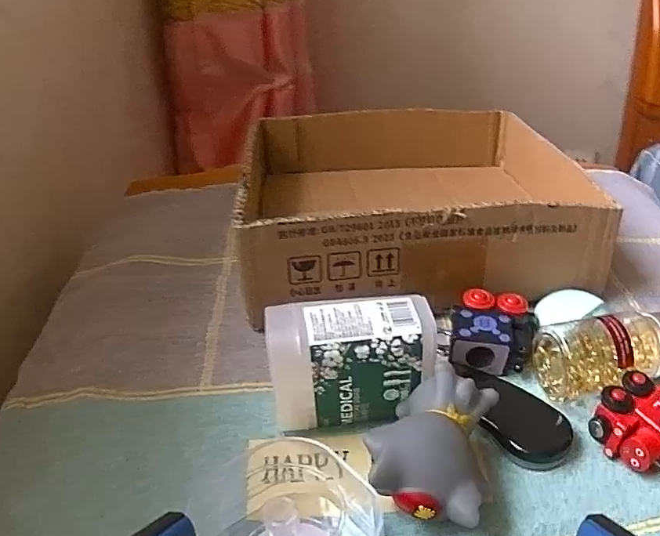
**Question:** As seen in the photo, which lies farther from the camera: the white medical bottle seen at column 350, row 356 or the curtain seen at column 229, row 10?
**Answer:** The curtain

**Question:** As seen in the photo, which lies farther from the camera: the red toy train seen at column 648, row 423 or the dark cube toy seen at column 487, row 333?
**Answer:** The dark cube toy

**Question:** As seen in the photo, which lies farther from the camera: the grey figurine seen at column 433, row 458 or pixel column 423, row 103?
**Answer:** Pixel column 423, row 103

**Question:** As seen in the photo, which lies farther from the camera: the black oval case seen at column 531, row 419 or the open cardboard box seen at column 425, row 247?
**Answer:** The open cardboard box

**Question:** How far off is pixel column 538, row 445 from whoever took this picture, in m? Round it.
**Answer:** ~0.27 m

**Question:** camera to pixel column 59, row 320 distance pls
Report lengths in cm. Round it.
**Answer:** ~40 cm

